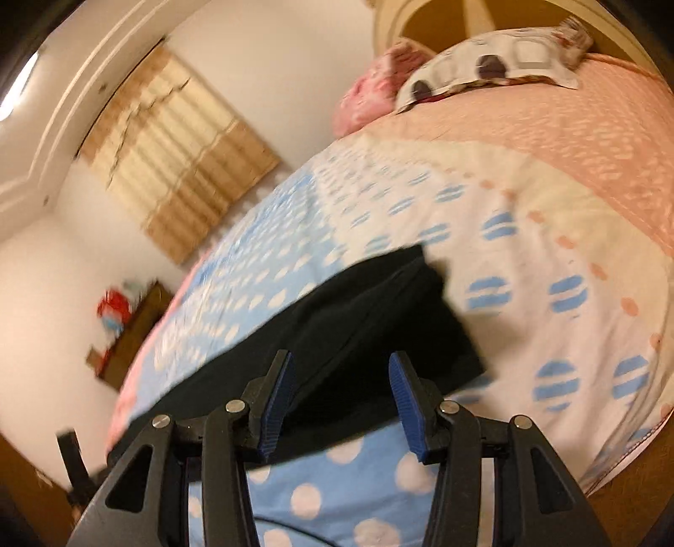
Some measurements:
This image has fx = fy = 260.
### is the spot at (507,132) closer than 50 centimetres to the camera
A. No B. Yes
B

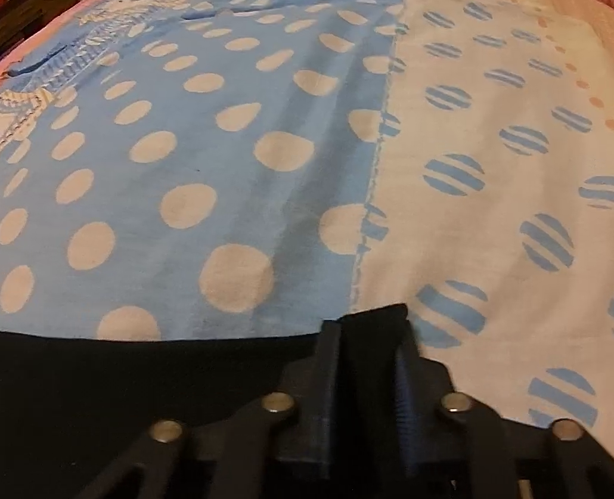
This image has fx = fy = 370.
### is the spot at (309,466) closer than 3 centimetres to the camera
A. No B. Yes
A

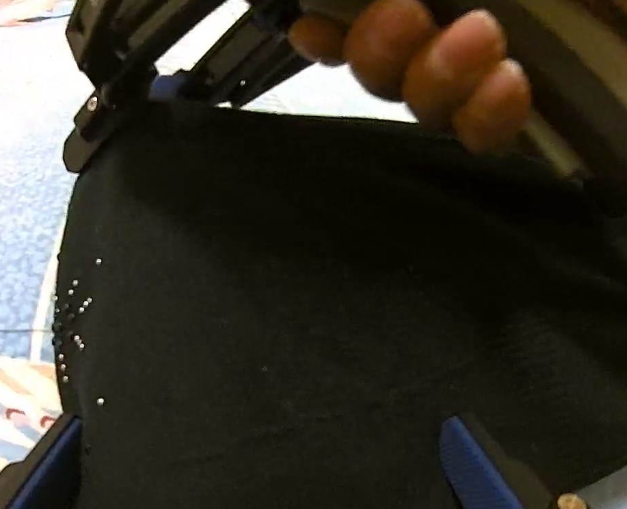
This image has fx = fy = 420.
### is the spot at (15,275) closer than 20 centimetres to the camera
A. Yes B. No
A

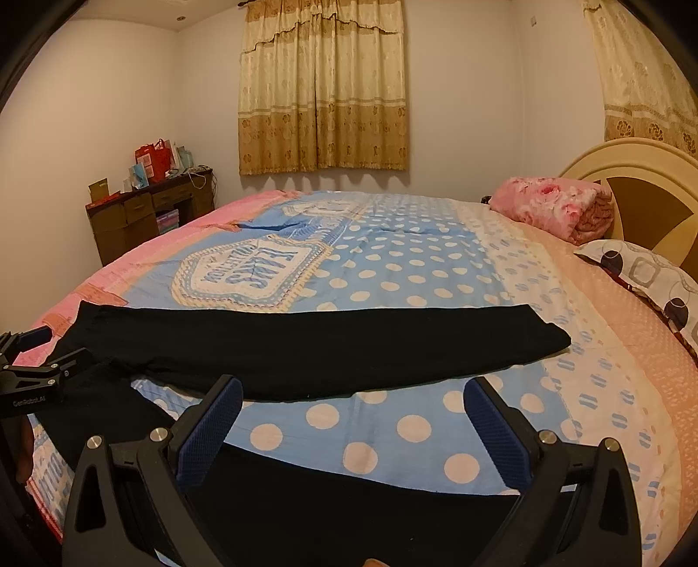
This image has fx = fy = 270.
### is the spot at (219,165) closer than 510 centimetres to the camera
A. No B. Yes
B

